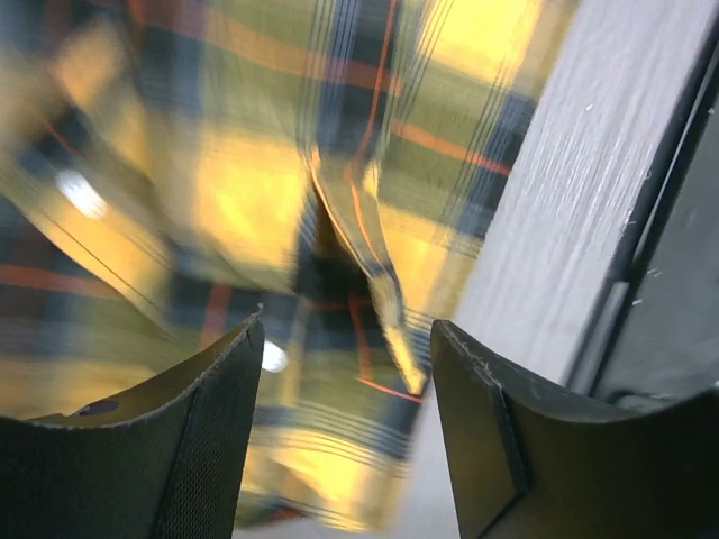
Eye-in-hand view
Does pixel (404, 177) lie beyond 400 millimetres of the camera? True or false?
Answer:
False.
How much farther from the camera is pixel (521, 338) than pixel (445, 220) (mm)? Just the number.
Answer:
56
Say the depth of pixel (136, 151). Report lengths in mm. Just the number.
Answer:
195
What's the distance to pixel (208, 216) from the camera position (mm)? Just the number.
Answer:
206
Depth to pixel (649, 33), please. Report lengths in mm. Just the number.
Answer:
260
